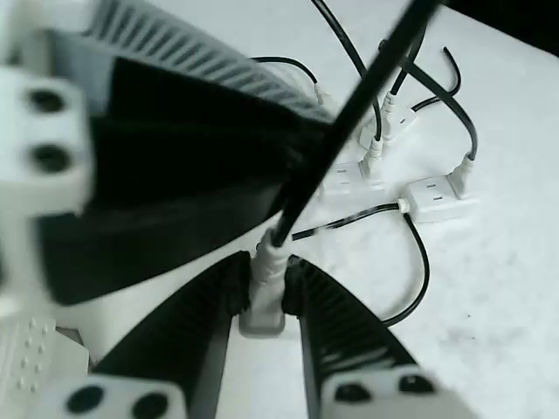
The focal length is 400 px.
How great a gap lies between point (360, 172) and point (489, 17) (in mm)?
313

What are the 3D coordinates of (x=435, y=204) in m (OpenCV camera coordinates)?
(0.120, 0.001, 0.298)

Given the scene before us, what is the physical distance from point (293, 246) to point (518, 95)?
0.273 meters

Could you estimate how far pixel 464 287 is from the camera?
273 mm

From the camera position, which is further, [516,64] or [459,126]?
[516,64]

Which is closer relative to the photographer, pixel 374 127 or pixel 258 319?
pixel 258 319

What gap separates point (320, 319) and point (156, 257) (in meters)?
0.047

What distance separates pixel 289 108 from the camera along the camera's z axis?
0.307 feet

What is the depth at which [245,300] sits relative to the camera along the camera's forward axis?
12.6 cm

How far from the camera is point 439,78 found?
401 millimetres

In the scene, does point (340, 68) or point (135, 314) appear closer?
point (135, 314)

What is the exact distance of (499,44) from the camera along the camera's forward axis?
1.415 feet

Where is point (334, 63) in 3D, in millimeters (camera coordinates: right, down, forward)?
(65, -155, 437)

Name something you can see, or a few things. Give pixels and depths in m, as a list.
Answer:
- sockets [432, 199]: 0.300 m
- plug [263, 305]: 0.130 m

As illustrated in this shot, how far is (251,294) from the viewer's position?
5.08 inches

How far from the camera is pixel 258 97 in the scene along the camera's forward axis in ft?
0.299

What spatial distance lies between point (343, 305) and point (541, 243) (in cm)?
25.4

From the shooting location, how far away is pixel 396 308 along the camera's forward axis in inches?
10.49
